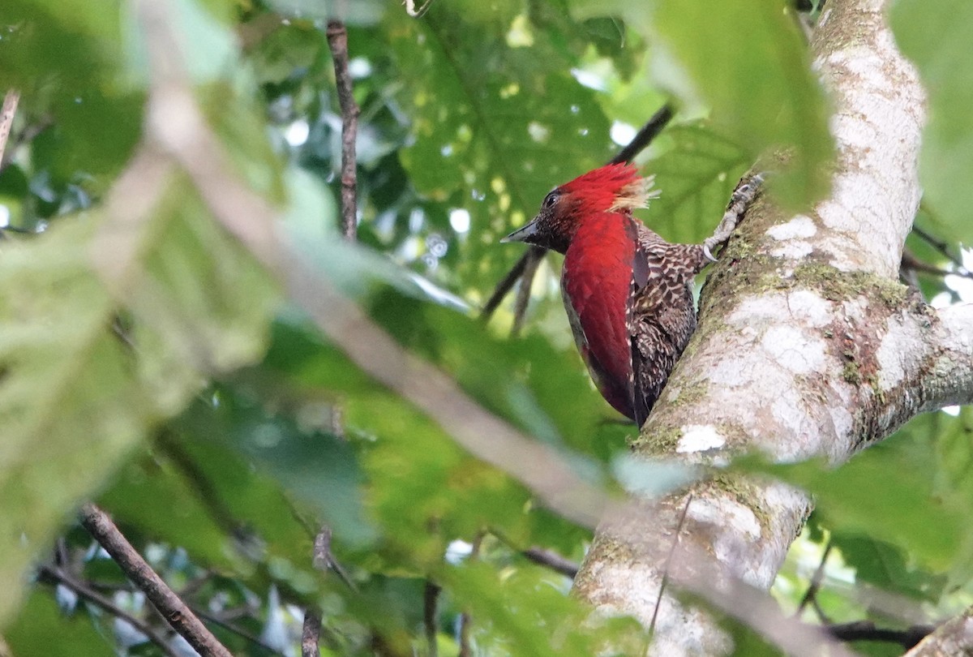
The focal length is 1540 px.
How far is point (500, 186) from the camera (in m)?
1.155
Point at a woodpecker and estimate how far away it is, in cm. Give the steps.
Location: (619, 282)
Edges: (587, 173), (651, 409)
Apparent size = sqrt((651 - 587)**2 + (409 - 173)**2) = 245 px
Actual size ~ 18.0 cm
Distance = focal length * actual size / apparent size = 1540 * 18.0 / 245 = 113.1 cm
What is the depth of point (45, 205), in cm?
108.8
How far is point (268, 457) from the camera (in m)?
0.478
